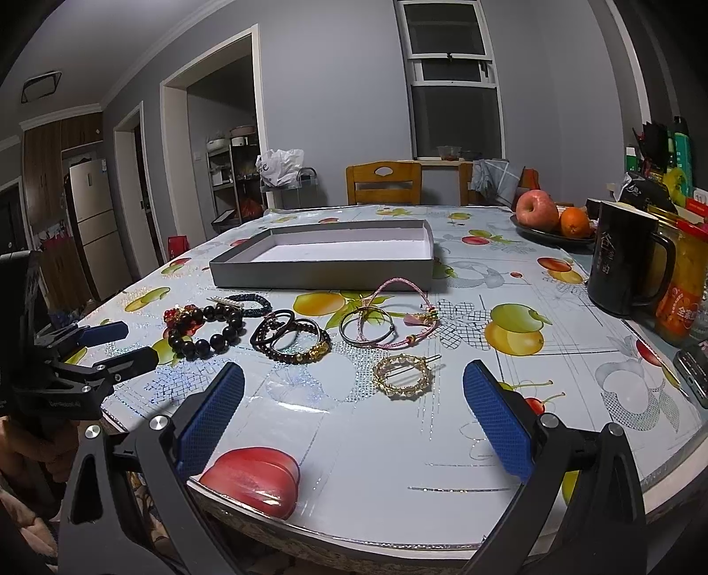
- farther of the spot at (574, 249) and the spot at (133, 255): The spot at (133, 255).
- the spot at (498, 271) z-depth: 33 centimetres.
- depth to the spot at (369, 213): 73 centimetres.
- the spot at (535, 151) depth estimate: 111 centimetres.
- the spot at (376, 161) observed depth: 143 centimetres.
